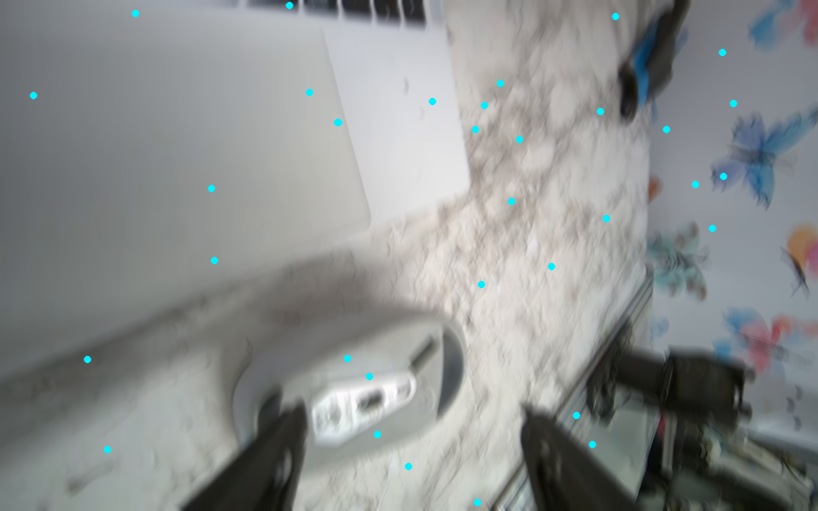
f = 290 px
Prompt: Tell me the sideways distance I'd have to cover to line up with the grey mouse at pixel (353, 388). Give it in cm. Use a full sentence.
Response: The off-center distance of the grey mouse at pixel (353, 388) from the gripper centerline is 2.4 cm left.

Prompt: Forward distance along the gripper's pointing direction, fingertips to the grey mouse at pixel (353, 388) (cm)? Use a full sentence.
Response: For the fingertips to be even with the grey mouse at pixel (353, 388), the arm must advance 1.8 cm.

